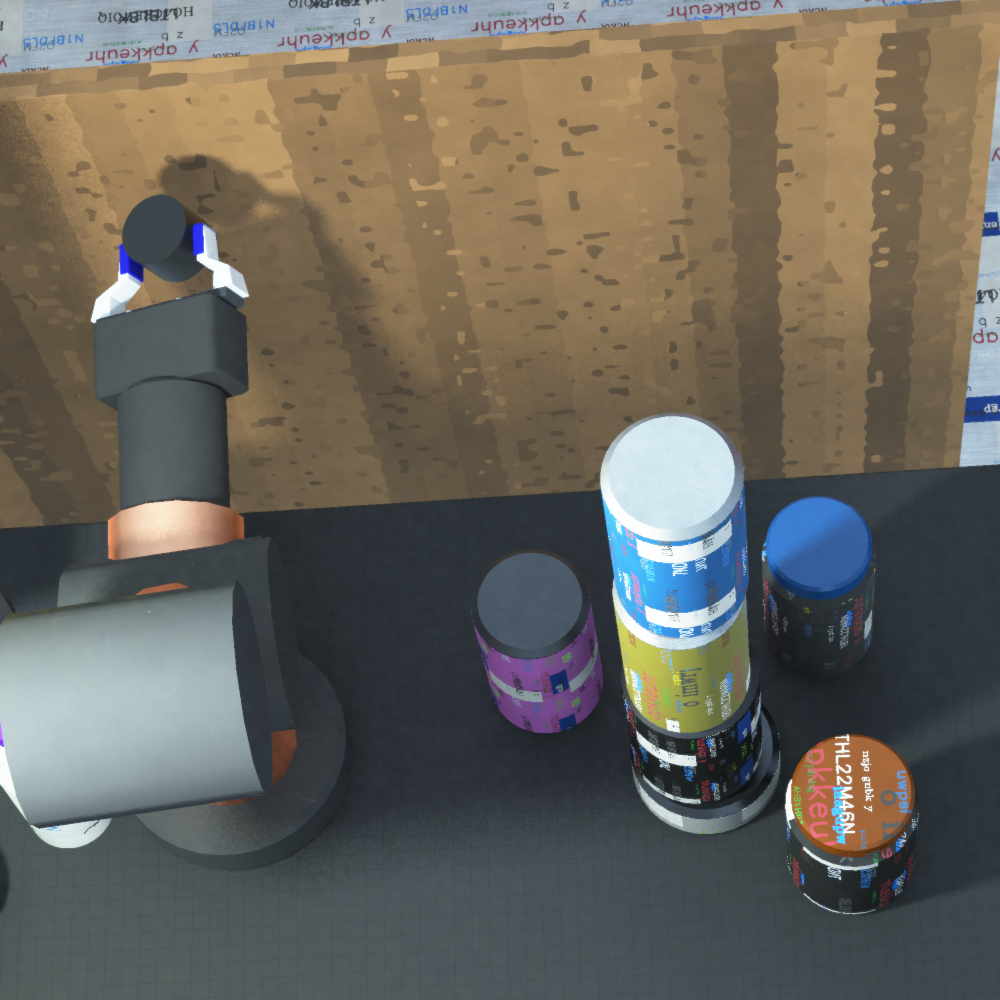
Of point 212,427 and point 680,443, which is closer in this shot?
point 680,443

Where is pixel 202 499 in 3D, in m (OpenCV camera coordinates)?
(-0.169, 0.000, 1.682)

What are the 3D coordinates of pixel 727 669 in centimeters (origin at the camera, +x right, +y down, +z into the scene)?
(11.6, 8.6, 149.9)

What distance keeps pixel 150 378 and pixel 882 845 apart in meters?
0.500

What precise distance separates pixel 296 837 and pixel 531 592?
0.203m

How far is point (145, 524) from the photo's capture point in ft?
5.463

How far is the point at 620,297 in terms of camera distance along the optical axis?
1998mm

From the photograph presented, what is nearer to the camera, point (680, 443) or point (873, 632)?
point (680, 443)

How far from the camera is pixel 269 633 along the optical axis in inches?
60.11

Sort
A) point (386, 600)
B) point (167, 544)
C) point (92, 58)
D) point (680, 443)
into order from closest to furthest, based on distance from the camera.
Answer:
1. point (680, 443)
2. point (167, 544)
3. point (386, 600)
4. point (92, 58)

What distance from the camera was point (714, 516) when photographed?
1.346 metres

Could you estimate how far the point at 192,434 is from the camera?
169.3 centimetres

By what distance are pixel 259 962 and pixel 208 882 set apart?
0.058 meters

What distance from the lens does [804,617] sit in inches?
64.61

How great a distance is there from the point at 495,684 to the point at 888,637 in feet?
0.774

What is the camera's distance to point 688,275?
1.973 m

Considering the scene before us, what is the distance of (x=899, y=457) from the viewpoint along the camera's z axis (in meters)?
2.227
